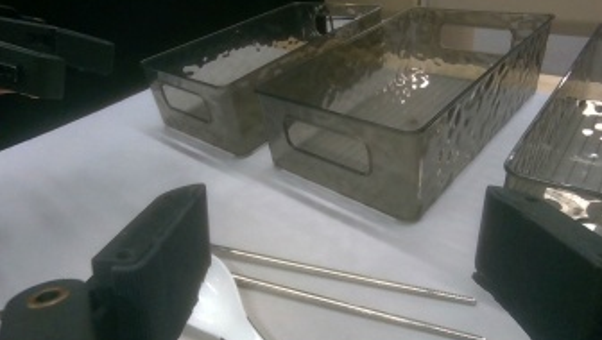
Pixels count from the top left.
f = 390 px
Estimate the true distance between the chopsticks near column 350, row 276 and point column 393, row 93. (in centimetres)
Around 26.4 cm.

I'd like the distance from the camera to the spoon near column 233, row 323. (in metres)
I'd say 0.219 m.

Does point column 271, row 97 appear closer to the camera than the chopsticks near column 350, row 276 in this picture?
No.

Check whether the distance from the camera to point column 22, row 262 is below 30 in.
Yes.

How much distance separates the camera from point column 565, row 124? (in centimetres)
About 32.6 cm from the camera.

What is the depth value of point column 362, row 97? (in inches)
About 17.3 in from the camera.

